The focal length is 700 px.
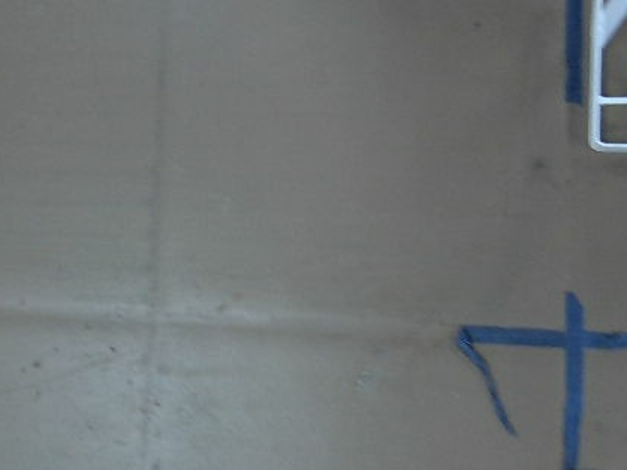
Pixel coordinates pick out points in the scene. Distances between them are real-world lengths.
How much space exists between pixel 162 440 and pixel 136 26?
0.877 ft

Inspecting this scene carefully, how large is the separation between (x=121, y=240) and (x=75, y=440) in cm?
13.2

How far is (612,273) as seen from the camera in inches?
15.67

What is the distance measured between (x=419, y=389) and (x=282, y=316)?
0.304 ft

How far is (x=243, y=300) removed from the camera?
43.0cm

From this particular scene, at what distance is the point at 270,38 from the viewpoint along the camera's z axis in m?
0.440

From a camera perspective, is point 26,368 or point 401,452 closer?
point 401,452

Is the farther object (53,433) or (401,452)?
(53,433)

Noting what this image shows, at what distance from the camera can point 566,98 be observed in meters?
0.409

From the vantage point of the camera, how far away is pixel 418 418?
40.9 centimetres

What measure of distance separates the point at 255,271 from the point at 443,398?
13.6 cm

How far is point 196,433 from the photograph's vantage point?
0.428 metres

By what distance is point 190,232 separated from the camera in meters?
0.439

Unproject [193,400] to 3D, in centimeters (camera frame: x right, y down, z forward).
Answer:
(-7.4, 10.3, 43.0)

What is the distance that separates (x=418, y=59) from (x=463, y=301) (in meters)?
0.148

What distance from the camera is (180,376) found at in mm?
433

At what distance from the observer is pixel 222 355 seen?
430 millimetres

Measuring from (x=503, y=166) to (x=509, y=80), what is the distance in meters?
0.052

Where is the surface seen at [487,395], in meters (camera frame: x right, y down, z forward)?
(0.100, 0.093, 0.404)

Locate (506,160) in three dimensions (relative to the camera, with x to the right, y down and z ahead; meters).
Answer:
(0.113, -0.043, 0.412)

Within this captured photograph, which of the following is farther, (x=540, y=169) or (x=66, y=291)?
(x=66, y=291)
